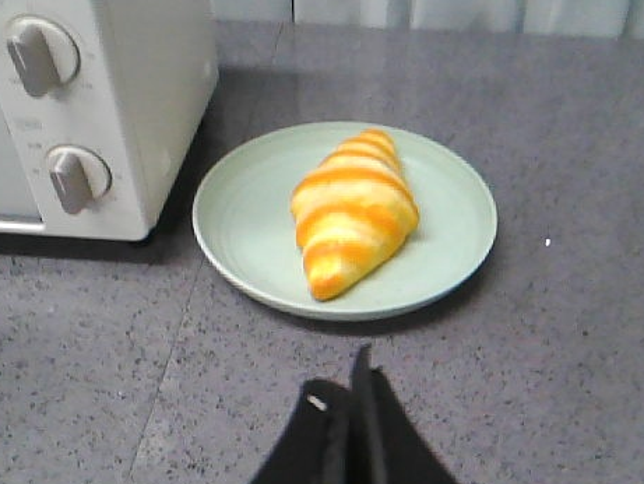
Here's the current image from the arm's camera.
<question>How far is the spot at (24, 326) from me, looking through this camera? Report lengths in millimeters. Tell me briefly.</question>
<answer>The range from the camera to the spot at (24, 326) is 404 millimeters.</answer>
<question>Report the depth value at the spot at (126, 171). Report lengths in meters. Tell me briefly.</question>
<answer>From the lens, the spot at (126, 171) is about 0.384 meters away.</answer>
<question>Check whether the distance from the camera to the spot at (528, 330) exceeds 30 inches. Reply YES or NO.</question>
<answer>NO</answer>
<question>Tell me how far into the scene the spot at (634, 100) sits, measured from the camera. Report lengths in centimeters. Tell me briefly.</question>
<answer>In this image, the depth of the spot at (634, 100) is roughly 60.4 centimeters.</answer>
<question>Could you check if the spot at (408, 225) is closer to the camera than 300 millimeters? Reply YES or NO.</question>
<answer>NO</answer>
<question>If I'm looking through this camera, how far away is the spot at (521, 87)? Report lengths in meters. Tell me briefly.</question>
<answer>Along the camera's viewing axis, the spot at (521, 87) is 0.620 meters out.</answer>
